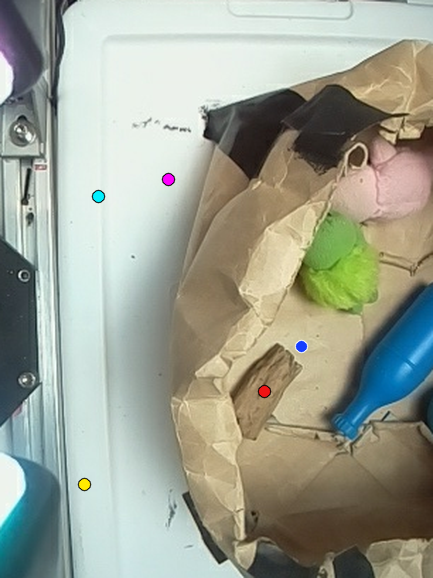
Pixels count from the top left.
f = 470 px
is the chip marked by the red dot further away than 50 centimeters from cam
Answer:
no
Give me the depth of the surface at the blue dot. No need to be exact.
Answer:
30 centimeters.
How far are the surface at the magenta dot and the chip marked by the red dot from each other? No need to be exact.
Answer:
Best guess: 14 centimeters.
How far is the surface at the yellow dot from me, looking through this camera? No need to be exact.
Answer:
29 centimeters from the camera.
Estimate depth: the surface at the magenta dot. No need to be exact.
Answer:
29 centimeters from the camera.
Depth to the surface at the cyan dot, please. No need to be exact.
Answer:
I'd estimate 28 centimeters.
